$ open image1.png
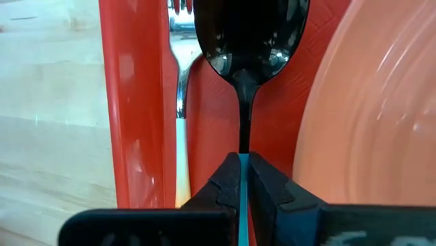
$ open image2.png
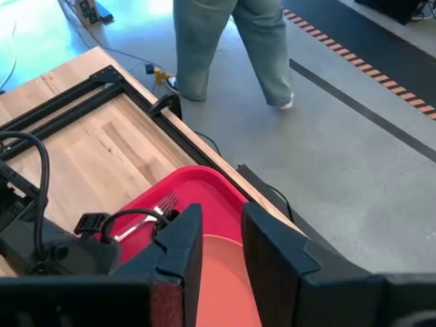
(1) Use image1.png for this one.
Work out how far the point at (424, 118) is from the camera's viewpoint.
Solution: About 88 mm.
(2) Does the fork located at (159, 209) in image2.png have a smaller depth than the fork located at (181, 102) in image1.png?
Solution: No.
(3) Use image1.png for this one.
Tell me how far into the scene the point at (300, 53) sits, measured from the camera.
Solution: About 103 mm.
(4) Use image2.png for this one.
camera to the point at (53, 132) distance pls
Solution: About 605 mm.
